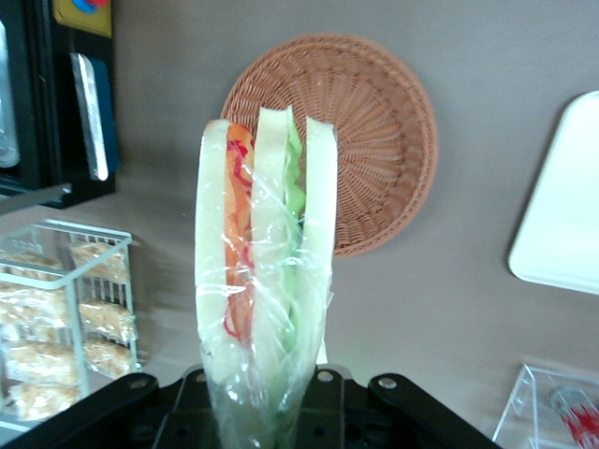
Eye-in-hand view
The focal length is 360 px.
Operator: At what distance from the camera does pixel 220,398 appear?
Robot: About 10.3 centimeters
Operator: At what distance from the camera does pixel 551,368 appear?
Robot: About 58.8 centimeters
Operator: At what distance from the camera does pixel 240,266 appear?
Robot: About 12.0 centimeters
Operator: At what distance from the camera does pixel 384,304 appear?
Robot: About 60.4 centimeters
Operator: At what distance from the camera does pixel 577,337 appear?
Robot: About 56.2 centimeters
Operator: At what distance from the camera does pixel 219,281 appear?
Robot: About 11.7 centimeters
